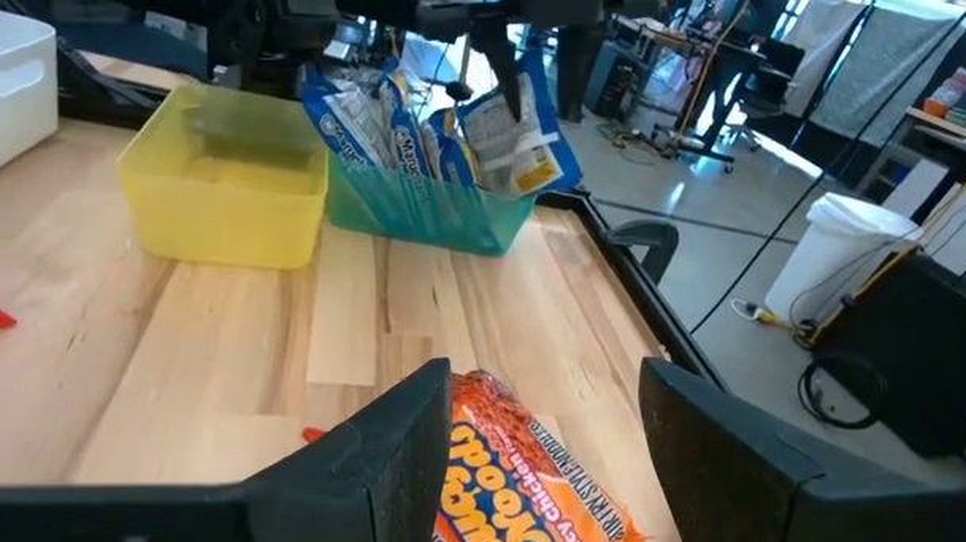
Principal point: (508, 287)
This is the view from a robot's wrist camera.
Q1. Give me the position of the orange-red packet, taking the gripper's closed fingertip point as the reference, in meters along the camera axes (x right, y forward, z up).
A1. [0.000, 0.131, -0.088]

